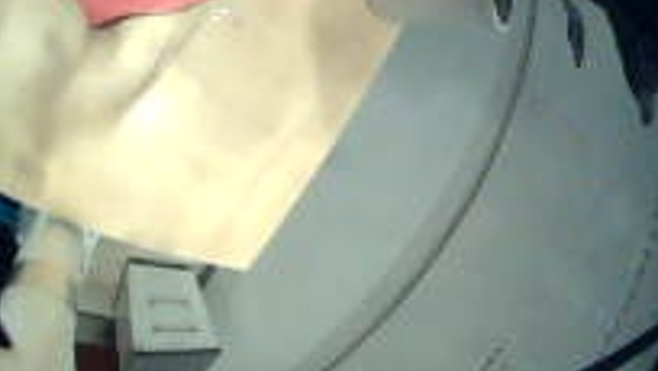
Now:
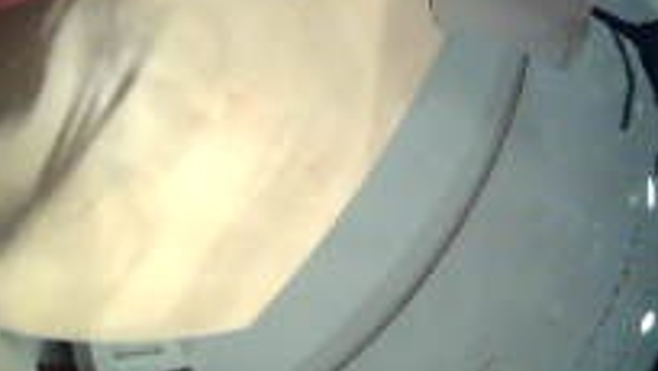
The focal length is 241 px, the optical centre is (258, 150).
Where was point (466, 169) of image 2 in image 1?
[472, 153]
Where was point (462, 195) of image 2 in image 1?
[470, 178]
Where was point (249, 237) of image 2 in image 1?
[232, 173]
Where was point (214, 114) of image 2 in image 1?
[198, 92]
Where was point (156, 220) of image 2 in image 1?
[171, 149]
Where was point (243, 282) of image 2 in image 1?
[234, 214]
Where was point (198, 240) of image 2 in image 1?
[196, 167]
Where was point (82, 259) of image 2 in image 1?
[131, 168]
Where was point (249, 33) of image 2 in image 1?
[211, 51]
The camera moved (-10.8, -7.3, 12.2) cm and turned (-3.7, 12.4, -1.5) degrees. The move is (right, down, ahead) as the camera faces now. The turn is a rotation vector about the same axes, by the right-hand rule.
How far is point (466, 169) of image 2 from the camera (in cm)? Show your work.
In image 1: (472, 153)
Lens distortion: too large to triangulate
Depth by eye: about 57.1 cm
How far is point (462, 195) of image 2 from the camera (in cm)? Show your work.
In image 1: (470, 178)
Lens distortion: too large to triangulate
Depth by eye: about 55.6 cm
